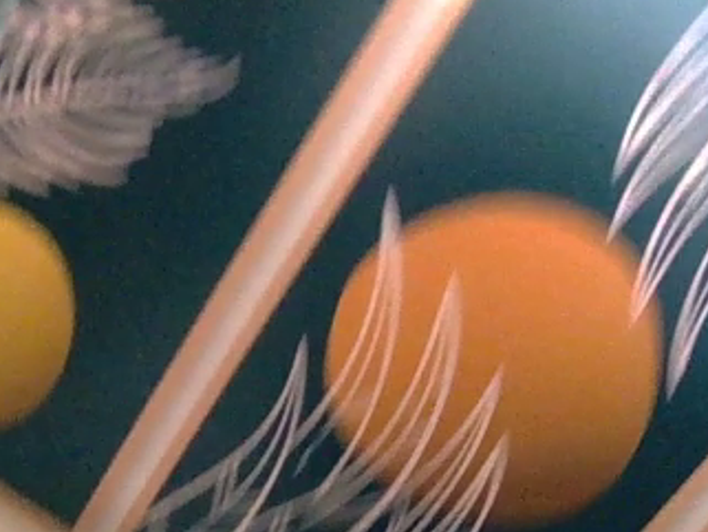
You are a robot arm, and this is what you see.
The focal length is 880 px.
Prompt: Estimate the real-world distance between the spot at pixel (283, 208) and the spot at pixel (349, 257).
A) 41 centimeters B) 11 centimeters C) 21 centimeters D) 6 centimeters
Response: D)

Prompt: For this image, determine the depth of the spot at pixel (327, 80).
A) 58 centimeters B) 30 centimeters C) 16 centimeters
Response: A)

Prompt: Determine whether the spot at pixel (349, 257) is positioned at a distance of less than 50 centimeters from the camera.
A) No B) Yes
Response: A)

Prompt: what is distance of the spot at pixel (283, 208) to the camera
A) 285 centimeters B) 170 centimeters C) 60 centimeters D) 101 centimeters
Response: C)

Prompt: How far from the camera would you say the spot at pixel (470, 226) is?
A) 83 centimeters B) 59 centimeters
Response: B)

Prompt: What is the depth value of the spot at pixel (627, 109)?
A) 26 centimeters B) 56 centimeters
Response: B)

